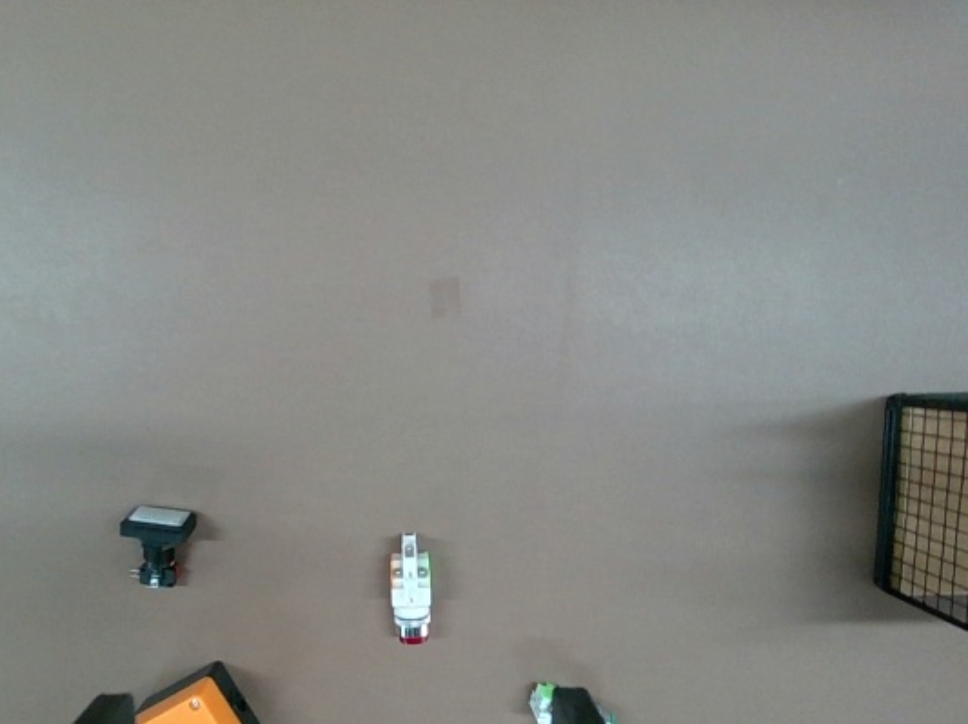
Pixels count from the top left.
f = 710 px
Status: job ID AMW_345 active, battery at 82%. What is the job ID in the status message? The job ID is AMW_345.
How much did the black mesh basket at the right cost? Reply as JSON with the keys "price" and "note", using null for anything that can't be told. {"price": null, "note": "The photo doesn't show what the basket cost."}
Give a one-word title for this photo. Components
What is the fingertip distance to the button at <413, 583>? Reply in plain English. I estimate 14.7 inches.
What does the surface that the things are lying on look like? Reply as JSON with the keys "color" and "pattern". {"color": "greyish brown", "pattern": "plain"}
